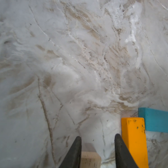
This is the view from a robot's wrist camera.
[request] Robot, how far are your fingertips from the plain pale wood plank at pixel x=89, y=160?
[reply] about 0.026 meters
